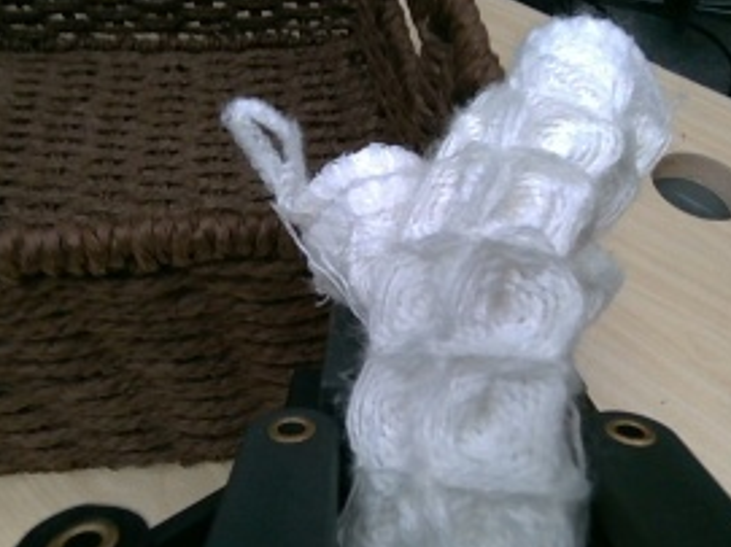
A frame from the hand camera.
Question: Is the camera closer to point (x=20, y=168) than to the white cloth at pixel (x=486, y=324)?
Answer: no

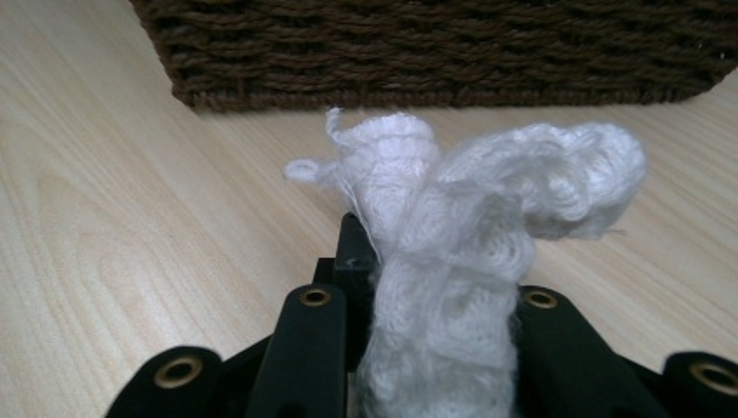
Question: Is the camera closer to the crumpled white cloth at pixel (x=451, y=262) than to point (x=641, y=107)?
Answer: yes

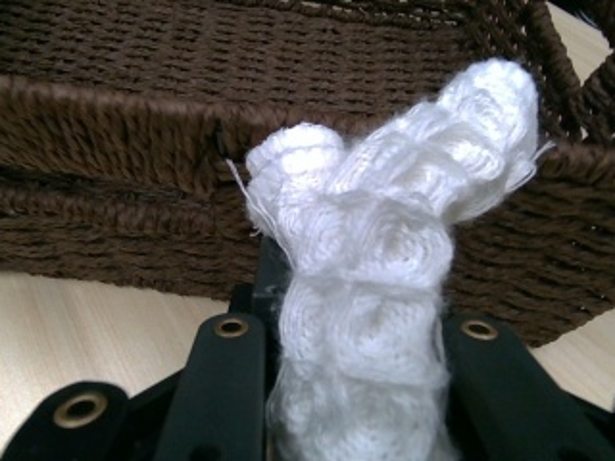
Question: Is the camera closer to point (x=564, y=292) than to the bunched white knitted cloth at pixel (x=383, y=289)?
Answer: no

